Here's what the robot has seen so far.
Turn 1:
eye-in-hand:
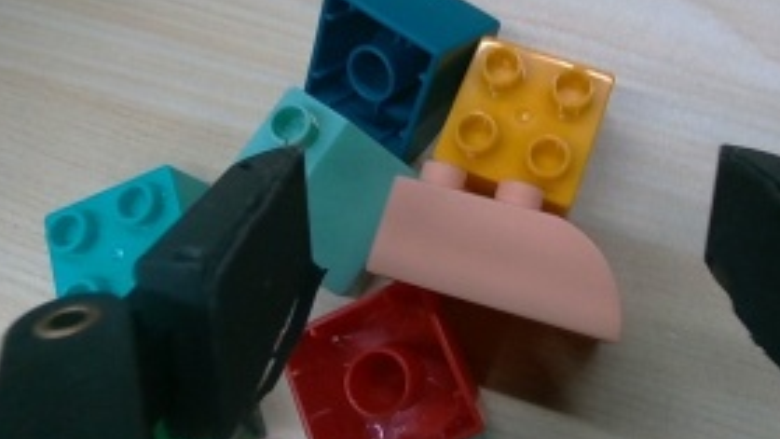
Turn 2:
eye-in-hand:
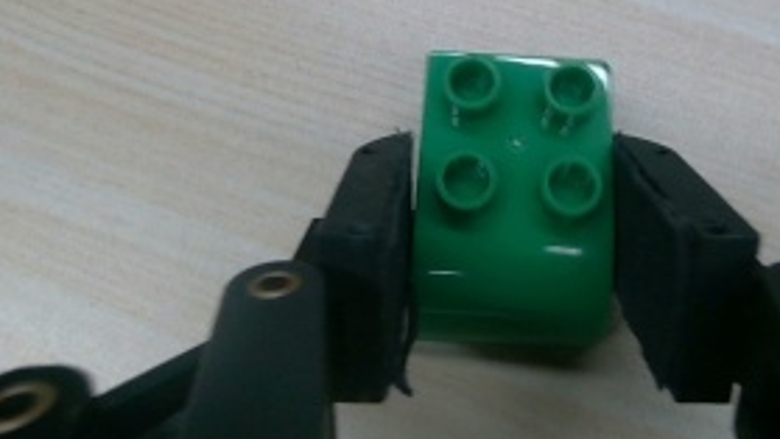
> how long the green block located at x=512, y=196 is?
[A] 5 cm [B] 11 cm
A
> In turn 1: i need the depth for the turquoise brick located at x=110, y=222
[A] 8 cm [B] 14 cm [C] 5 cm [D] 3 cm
B
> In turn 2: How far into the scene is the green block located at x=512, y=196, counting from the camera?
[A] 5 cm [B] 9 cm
B
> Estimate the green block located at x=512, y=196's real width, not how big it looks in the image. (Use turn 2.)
3 cm
